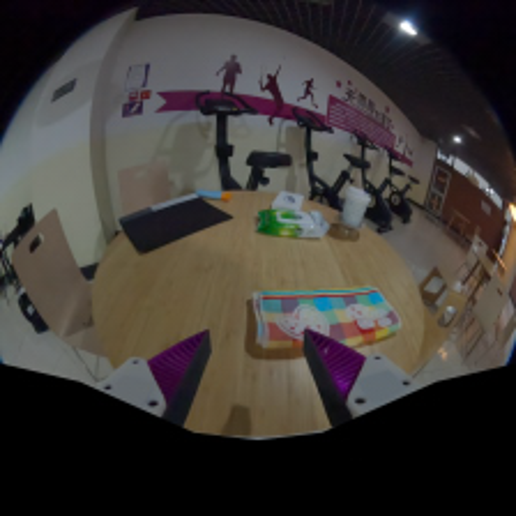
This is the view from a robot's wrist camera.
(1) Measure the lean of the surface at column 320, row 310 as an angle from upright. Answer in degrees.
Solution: 88
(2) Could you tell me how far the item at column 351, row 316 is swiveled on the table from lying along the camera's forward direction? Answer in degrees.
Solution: 82
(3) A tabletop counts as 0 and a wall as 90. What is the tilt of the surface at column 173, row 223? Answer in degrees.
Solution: 5
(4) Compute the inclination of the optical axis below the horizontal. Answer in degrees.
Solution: 36
